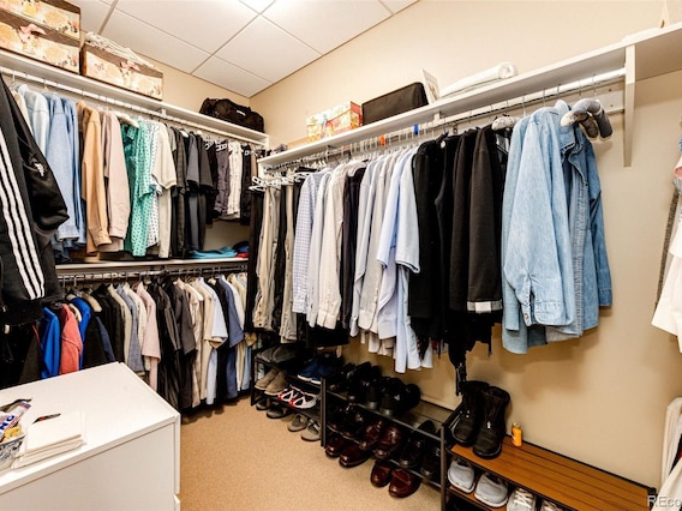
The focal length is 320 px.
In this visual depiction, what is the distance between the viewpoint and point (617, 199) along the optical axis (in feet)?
4.19

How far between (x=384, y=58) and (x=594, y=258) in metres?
1.68

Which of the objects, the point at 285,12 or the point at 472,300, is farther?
the point at 285,12

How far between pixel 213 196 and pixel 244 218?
0.97 ft

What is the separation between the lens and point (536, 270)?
102cm

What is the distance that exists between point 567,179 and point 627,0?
0.78m

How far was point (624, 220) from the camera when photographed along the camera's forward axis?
1.26m

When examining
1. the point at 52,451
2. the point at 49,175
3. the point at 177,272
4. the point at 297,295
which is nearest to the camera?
the point at 52,451

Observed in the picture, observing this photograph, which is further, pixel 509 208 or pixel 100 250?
pixel 100 250

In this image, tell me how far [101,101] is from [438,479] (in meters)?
2.93

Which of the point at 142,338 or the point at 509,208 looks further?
the point at 142,338

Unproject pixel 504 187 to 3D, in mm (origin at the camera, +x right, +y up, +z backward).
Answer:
(579, 240, -1116)

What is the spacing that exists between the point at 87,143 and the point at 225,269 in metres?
1.22

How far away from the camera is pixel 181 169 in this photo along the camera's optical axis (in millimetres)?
2099

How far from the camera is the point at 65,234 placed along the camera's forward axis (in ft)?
5.20

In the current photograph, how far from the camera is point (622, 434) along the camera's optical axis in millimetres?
1267

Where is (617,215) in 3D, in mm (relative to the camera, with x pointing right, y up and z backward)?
(1120, 163, -1278)

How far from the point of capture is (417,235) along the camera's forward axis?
49.3 inches

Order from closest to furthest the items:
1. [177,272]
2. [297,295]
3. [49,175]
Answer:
[49,175], [297,295], [177,272]

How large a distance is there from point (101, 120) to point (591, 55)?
7.80 feet

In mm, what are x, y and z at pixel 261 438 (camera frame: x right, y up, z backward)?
(-512, -1171, -2017)

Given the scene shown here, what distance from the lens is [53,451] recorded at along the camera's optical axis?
0.75 metres

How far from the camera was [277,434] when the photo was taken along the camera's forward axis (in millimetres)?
2057
